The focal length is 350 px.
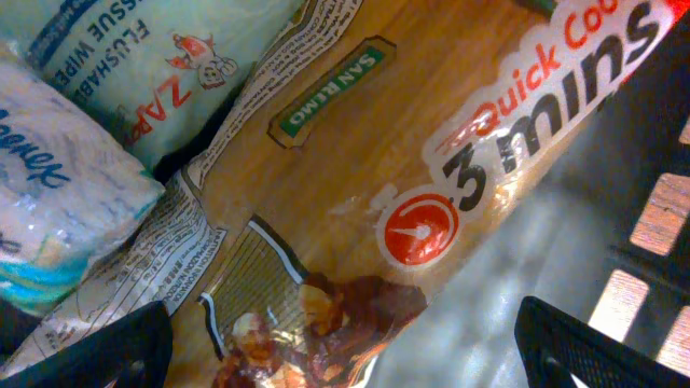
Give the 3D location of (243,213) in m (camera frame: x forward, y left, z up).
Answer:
(0.090, 0.026, -0.005)

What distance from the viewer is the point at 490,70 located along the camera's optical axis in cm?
7.7

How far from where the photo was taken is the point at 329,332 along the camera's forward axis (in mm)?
82

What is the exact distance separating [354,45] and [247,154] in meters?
0.038

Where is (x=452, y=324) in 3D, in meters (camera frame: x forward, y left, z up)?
(0.155, -0.047, -0.058)

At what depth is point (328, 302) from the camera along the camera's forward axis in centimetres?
8.2

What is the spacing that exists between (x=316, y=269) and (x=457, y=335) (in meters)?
0.103

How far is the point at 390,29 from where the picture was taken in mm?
81

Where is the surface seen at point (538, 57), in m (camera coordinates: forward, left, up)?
(0.078, -0.043, 0.031)

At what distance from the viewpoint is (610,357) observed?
0.208 feet

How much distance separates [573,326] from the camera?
0.075 metres

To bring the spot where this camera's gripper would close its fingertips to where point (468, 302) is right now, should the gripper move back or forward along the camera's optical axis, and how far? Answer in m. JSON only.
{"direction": "forward", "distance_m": 0.058}

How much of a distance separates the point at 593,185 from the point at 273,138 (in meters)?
0.151

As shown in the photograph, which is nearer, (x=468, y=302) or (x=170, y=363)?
(x=170, y=363)

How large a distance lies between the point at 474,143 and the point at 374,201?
2.6 centimetres

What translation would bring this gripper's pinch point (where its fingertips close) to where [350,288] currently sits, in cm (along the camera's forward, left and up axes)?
(-1.2, -0.2, 1.2)

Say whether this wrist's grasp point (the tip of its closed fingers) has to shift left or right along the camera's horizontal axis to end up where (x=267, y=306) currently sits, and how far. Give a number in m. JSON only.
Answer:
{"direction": "left", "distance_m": 0.018}

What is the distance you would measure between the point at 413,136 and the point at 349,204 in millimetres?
21

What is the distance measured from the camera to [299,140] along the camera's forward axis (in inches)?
3.41

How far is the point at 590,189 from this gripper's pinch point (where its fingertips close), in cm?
13.6

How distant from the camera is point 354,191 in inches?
3.18

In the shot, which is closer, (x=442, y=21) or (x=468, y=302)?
(x=442, y=21)

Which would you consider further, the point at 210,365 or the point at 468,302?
the point at 468,302

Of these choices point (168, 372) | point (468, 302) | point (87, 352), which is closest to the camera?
point (87, 352)

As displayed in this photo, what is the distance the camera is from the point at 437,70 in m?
0.078

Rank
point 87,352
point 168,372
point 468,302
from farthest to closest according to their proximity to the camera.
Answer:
point 468,302
point 168,372
point 87,352
